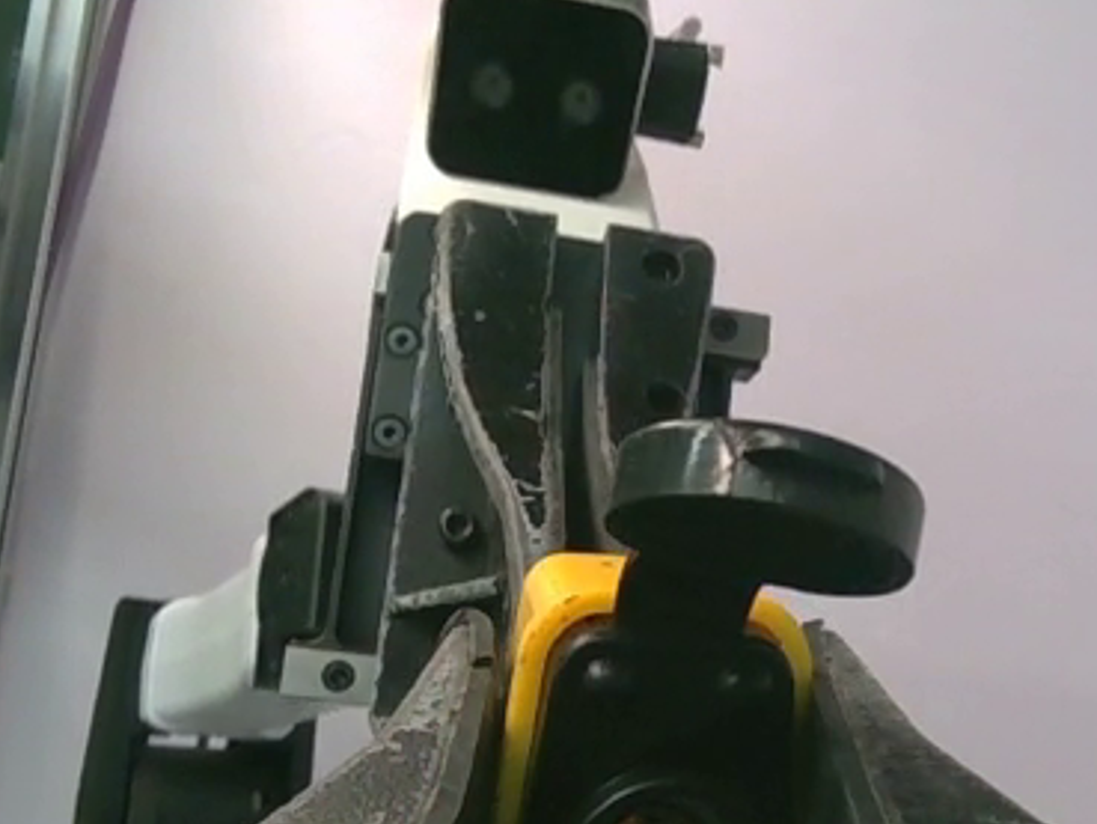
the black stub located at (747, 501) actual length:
25 mm
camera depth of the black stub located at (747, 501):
98 mm
